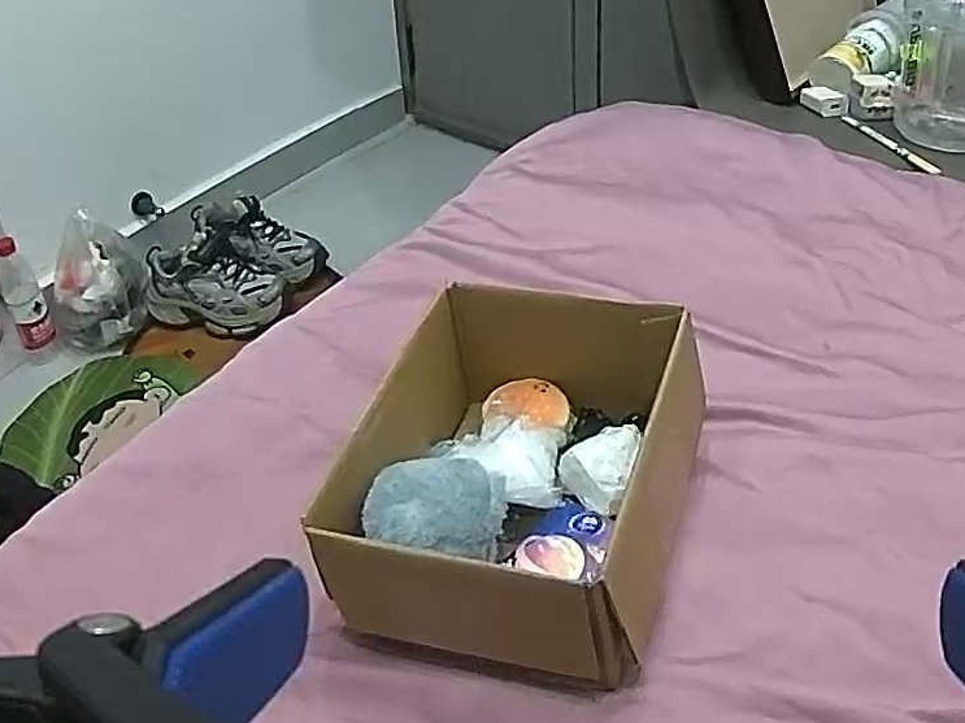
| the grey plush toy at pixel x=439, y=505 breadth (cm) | 6.7 |
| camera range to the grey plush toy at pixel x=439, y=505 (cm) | 44.8 |
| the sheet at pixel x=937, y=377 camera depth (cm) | 63.4 |
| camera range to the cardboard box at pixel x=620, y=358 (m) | 0.565 |
